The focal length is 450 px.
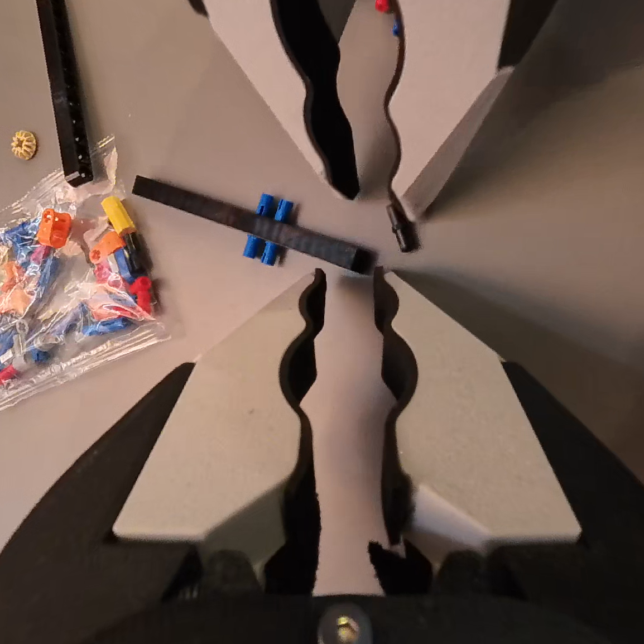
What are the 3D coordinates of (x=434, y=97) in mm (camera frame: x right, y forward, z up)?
(24, 92, 47)

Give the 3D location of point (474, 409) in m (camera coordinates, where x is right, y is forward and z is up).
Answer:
(0.029, 0.082, -0.016)

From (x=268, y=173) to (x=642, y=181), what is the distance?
0.122 metres

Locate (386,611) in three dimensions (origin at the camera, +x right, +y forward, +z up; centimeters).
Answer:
(0.7, 5.1, -3.3)

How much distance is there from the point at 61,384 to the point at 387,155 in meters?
0.174

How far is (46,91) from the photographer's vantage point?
0.212 m

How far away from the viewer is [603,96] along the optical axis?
4.99 inches

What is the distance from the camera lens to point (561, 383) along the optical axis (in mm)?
132

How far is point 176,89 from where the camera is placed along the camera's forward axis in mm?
185

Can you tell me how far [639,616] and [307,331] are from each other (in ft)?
0.245

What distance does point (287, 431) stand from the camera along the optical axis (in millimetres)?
79

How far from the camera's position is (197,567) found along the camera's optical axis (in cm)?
6.3

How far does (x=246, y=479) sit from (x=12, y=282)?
199 mm

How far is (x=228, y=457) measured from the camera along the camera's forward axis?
0.246 ft

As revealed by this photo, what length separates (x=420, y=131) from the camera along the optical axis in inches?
3.98

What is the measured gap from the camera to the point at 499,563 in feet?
0.196
